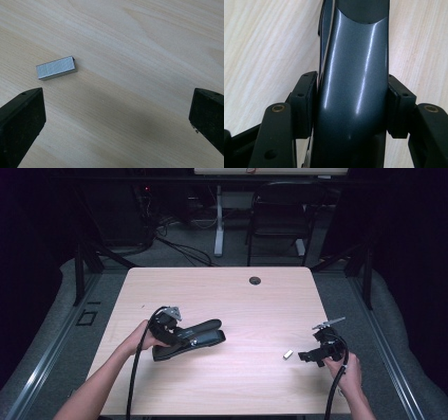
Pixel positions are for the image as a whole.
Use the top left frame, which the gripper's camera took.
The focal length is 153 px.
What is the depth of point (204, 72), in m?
0.131
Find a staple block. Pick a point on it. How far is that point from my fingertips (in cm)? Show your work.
Where the fingertips would meet: at (115, 95), depth ≈ 11.2 cm
Staple block: at (55, 68), depth ≈ 13.2 cm
Forward = object depth − fingertip depth = 13.2 − 11.2 = 2.0 cm
Right of the fingertips ≈ -5.0 cm
Down from the fingertips ≈ -2.2 cm
Straight-line distance = √(forward² + right² + down²) = √(2.0² + (-5.0)² + (-2.2)²) = 5.8 cm
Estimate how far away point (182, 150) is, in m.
0.123
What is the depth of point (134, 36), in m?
0.141
